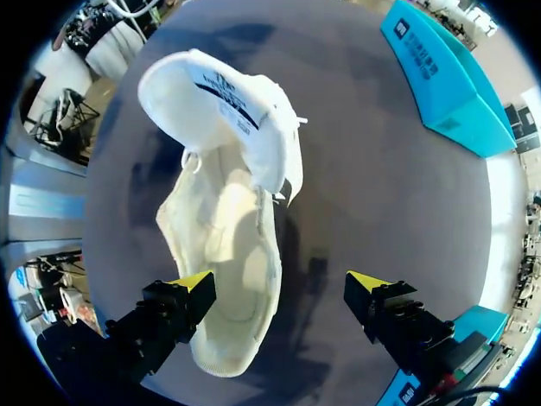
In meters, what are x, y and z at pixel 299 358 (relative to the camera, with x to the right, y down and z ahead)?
(0.038, 0.223, 0.187)

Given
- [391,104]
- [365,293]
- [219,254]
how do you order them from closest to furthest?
[365,293], [219,254], [391,104]

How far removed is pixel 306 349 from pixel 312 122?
0.313 metres

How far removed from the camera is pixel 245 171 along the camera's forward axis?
0.206 metres

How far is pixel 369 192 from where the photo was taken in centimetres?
21.0

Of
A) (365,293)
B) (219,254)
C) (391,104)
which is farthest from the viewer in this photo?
(391,104)

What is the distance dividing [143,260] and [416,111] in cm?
51.5

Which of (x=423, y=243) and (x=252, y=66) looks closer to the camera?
(x=423, y=243)

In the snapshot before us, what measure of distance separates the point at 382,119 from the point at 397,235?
0.576 feet

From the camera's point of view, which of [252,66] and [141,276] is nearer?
[141,276]

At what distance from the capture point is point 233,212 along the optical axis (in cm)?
20.3

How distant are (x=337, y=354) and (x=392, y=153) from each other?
12.27 inches

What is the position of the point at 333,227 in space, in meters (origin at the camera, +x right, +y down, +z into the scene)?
(0.074, 0.029, 0.206)

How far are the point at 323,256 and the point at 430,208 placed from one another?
0.199m

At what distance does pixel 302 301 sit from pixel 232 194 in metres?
0.154

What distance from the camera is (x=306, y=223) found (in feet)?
0.679

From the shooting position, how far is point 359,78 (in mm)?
229

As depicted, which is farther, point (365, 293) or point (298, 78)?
point (298, 78)

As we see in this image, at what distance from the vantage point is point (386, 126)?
0.719 ft

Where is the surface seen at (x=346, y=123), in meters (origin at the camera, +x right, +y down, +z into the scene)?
(0.103, -0.111, 0.220)

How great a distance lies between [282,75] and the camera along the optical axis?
0.229 metres

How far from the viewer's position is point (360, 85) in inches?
8.95

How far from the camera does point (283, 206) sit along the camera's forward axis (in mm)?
209
